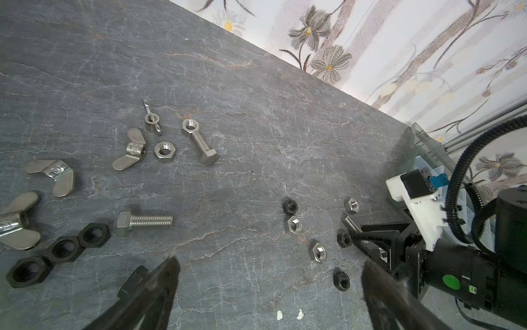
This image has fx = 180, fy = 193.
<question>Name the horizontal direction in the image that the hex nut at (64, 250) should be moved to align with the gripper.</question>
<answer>right</answer>
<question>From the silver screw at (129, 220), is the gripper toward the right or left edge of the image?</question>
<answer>right</answer>
